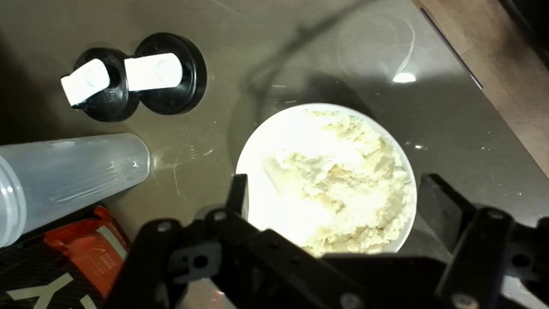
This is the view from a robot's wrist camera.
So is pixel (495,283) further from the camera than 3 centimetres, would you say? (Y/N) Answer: Y
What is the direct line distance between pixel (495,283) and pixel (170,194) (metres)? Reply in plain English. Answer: Going straight from pixel (495,283) to pixel (170,194) covers 0.400 metres.
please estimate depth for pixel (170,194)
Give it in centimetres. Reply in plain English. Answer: The z-distance from the camera to pixel (170,194) is 42.3 centimetres.
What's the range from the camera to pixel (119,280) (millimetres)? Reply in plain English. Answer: The depth of pixel (119,280) is 84 millimetres.
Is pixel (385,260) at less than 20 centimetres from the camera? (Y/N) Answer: Y
